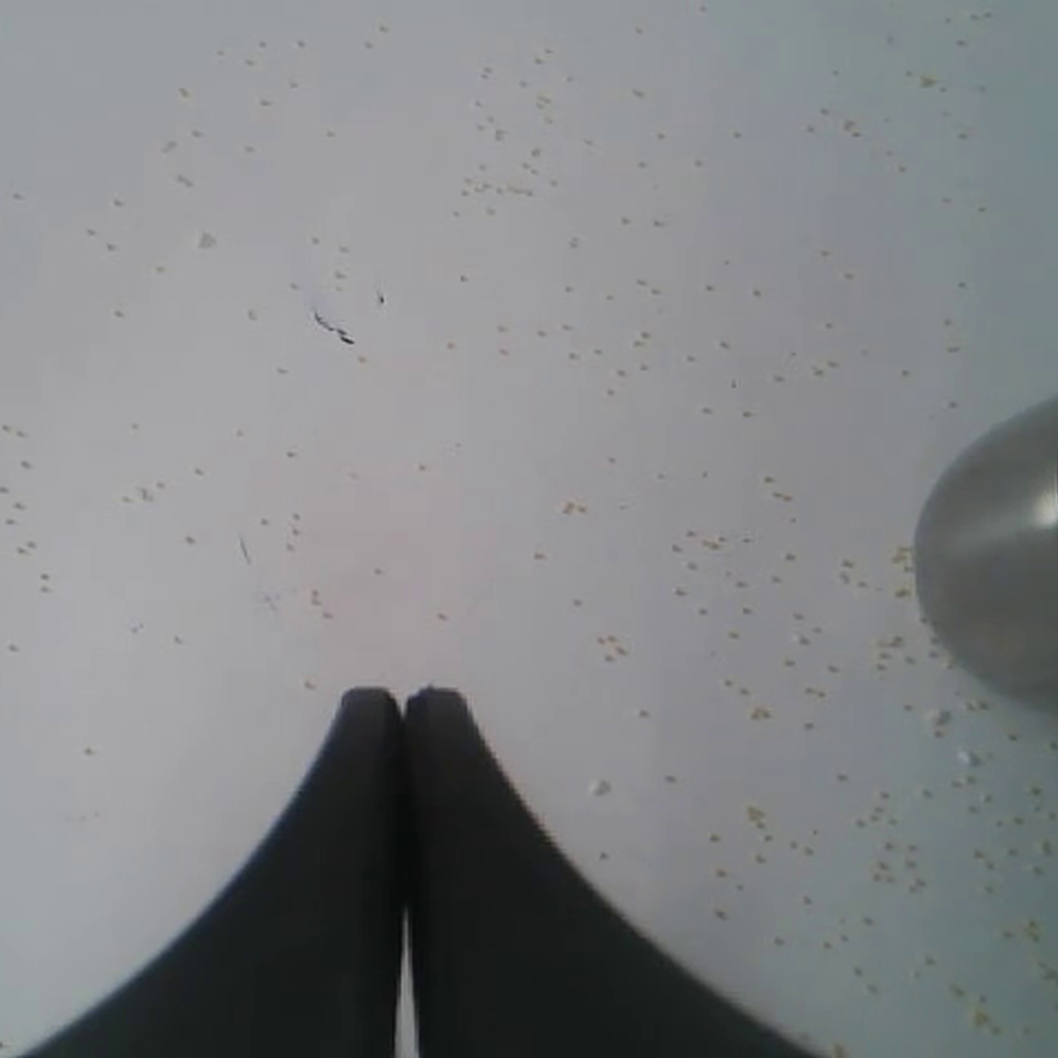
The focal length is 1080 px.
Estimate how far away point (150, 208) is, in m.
0.331
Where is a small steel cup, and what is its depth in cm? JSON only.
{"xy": [1003, 541], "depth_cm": 23.5}
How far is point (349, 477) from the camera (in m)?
0.306
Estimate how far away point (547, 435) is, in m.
0.307
